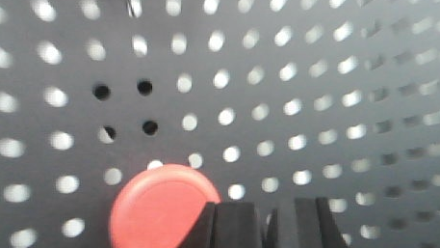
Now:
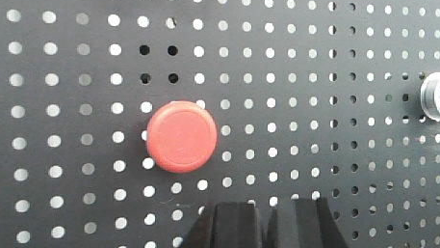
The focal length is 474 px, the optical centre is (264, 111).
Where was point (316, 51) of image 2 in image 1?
[349, 63]
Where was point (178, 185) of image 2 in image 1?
out of view
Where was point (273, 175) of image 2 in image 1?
hidden
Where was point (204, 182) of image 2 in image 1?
out of view
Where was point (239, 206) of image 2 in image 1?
on the gripper
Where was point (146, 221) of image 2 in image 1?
out of view
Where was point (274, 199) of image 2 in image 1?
out of view
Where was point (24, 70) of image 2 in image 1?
out of view
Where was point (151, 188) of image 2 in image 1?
out of view
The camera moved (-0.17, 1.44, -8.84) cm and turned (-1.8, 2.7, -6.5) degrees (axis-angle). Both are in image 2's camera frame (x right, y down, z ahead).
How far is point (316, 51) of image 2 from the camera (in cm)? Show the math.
Same point in image 1: (349, 63)
Lens distortion: small
With the camera's turn undone = (349, 63) rotated by (1.8, -2.7, 6.5) degrees = (332, 57)
Disparity in x = 332 - 316 = 16 px
Pixels from centre = 332 - 264 = 68 px
Depth = (focal length × move right - pixels from centre × move ahead) / disparity = (474 × (-0.17) - 68 × (-8.84)) / 16 = (-80.58 - (-601.12)) / 16 = 520.54 / 16 = 32.5 cm
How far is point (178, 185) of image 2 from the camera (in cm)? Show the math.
Same point in image 1: out of view, so can't triangulate
Depth ≈ 28.4 cm
